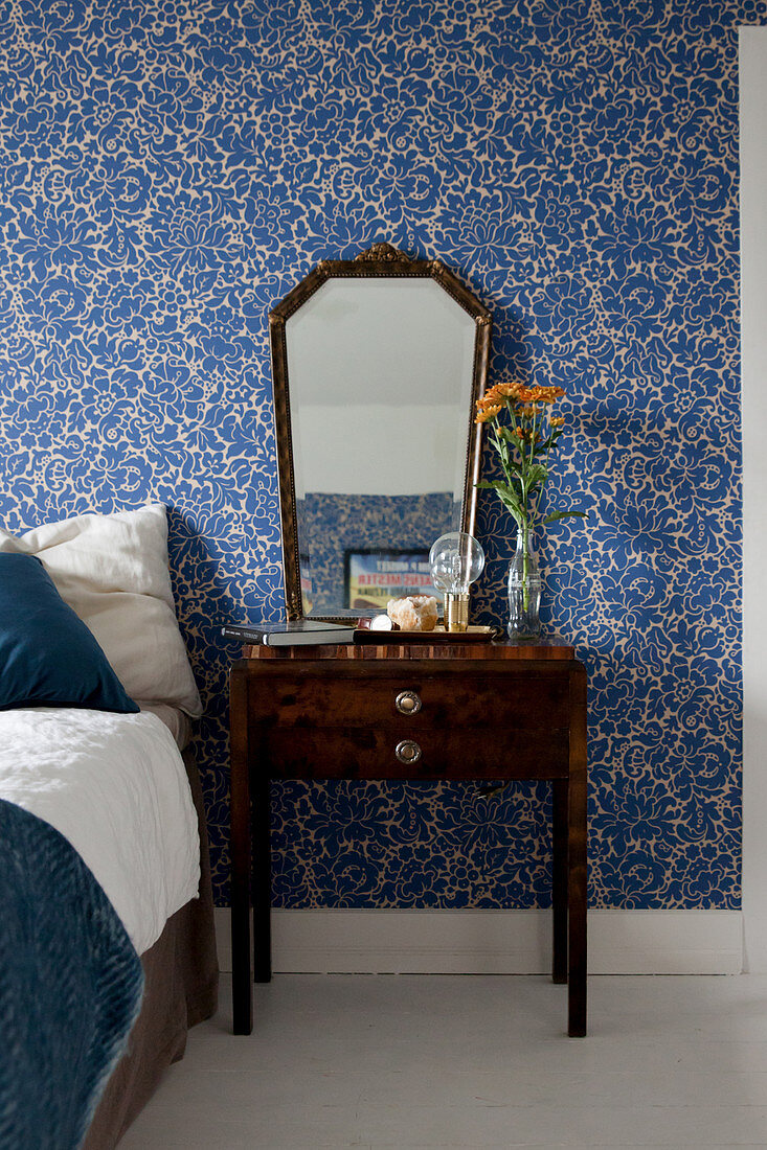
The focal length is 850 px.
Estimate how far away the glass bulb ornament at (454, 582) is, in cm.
190.4
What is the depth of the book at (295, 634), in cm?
174.0
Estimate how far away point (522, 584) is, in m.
1.939
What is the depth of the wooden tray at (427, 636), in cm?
176.8
